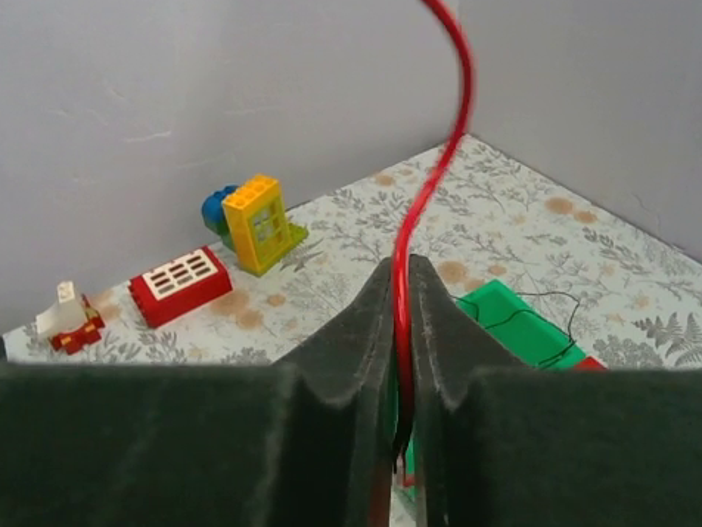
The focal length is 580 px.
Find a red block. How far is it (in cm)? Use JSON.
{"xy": [188, 282], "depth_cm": 65.9}
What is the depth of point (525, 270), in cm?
69.9
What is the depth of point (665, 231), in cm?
72.4
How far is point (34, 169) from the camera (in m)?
0.648
